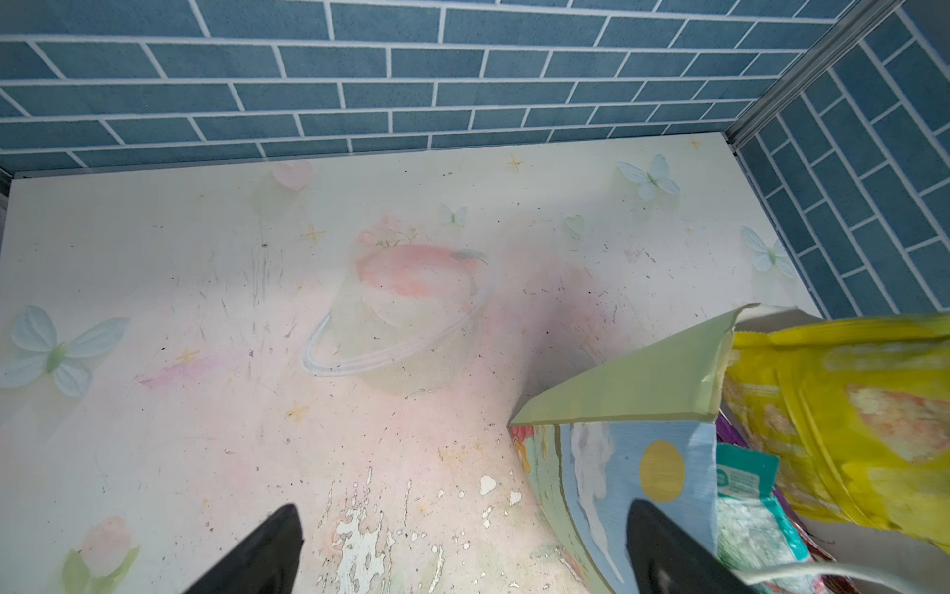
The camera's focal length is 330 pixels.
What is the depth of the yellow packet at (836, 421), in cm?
20.7
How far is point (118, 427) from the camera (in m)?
0.343
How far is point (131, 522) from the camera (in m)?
0.321
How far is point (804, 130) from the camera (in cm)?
58.4
